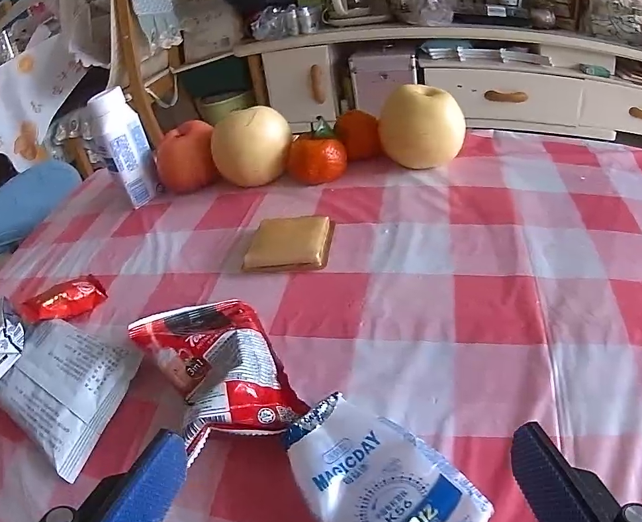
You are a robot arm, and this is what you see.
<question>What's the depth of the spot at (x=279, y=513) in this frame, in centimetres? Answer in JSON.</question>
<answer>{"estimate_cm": 15.8}</answer>
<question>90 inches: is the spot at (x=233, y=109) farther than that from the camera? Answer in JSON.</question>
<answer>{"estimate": false}</answer>
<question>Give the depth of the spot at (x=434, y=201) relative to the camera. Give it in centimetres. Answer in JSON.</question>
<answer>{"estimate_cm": 32.3}</answer>
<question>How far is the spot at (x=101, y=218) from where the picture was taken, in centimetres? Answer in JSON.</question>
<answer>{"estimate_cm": 43.0}</answer>
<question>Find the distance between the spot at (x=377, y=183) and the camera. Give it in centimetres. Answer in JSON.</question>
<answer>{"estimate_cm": 35.9}</answer>
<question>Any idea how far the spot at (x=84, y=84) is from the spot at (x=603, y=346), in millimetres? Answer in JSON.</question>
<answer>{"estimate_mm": 1699}</answer>
